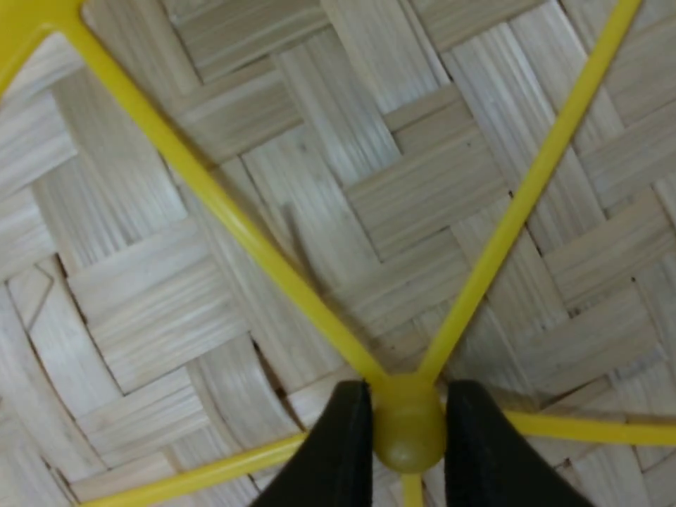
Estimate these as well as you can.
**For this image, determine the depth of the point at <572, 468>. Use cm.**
That's 13.8 cm.

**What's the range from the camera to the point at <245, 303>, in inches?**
The depth is 5.1 in.

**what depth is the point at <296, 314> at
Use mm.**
Around 128 mm.

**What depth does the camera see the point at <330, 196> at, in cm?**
The depth is 12.7 cm.

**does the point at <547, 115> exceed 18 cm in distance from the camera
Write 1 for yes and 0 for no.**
0

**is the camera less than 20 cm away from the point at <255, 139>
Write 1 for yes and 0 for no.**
1

